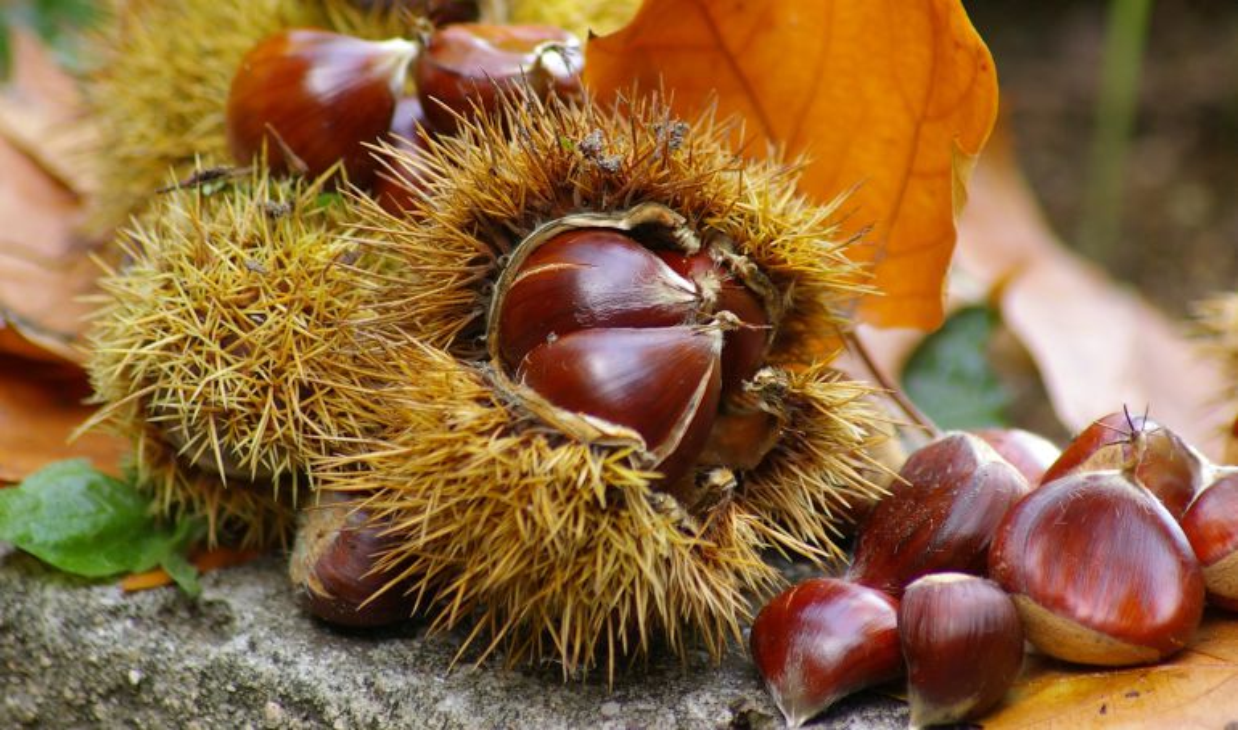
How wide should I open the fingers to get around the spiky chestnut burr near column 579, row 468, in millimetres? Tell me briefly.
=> Best guess: 78 mm.
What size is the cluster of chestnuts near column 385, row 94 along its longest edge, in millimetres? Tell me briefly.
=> 57 mm or so.
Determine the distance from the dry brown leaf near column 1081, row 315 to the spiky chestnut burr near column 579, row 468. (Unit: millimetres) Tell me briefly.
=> About 203 mm, straight-line.
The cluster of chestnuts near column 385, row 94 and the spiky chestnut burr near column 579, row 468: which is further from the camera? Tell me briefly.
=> That would be the cluster of chestnuts.
